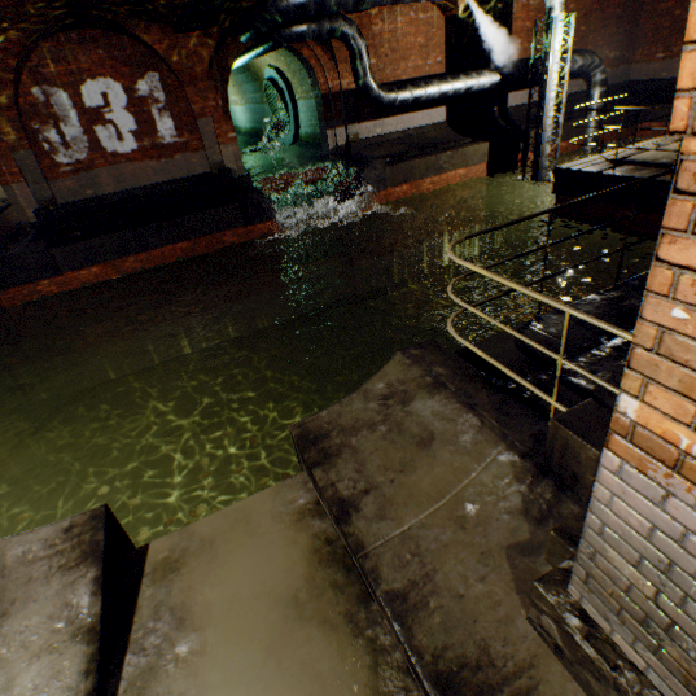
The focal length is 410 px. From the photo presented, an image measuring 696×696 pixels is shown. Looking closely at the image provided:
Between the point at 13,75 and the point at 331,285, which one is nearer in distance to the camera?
the point at 13,75

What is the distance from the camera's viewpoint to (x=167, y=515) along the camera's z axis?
9.69 meters

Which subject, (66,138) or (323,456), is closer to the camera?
(323,456)

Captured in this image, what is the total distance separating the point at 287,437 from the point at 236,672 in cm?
884

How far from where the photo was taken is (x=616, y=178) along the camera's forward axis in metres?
9.26

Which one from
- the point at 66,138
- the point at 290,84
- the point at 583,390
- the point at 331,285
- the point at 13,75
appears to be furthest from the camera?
the point at 290,84

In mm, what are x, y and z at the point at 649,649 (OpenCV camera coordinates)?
(1221, 1217, 1775)

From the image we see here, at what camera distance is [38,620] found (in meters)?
2.80

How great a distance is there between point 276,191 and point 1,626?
40.3ft

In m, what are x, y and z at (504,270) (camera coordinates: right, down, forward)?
(6.30, -3.17, 16.69)

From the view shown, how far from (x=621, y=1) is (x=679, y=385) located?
950 inches

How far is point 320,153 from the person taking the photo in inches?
649

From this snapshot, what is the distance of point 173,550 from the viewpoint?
353cm

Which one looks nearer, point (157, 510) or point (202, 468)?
point (157, 510)

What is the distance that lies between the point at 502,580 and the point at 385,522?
0.82 metres

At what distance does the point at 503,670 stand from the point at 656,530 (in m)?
1.32

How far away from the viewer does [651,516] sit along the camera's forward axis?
1518mm

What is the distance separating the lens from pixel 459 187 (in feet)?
49.7

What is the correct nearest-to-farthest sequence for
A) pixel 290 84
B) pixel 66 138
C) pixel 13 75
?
1. pixel 13 75
2. pixel 66 138
3. pixel 290 84

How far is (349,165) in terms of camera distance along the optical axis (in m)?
14.1

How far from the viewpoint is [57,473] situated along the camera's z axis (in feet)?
36.0

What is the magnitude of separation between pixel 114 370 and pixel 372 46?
13657 millimetres

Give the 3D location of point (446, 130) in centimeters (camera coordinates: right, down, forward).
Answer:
(386, -859, 1594)
